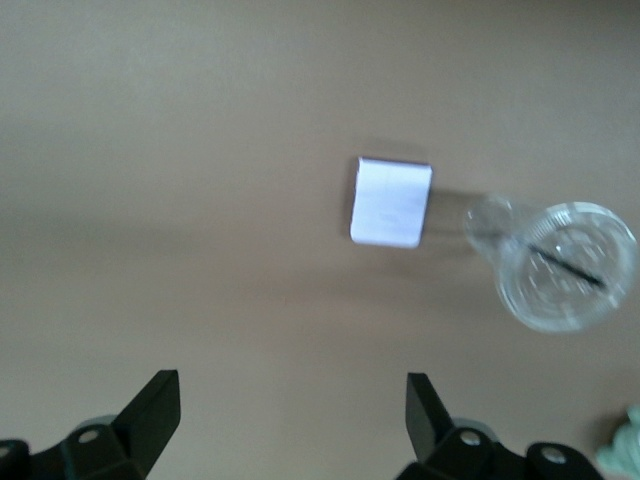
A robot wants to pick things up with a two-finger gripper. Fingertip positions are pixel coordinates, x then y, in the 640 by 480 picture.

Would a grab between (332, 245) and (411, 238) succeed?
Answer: No

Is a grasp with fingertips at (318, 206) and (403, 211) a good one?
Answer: No

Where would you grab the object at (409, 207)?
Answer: [[345, 197], [430, 206]]

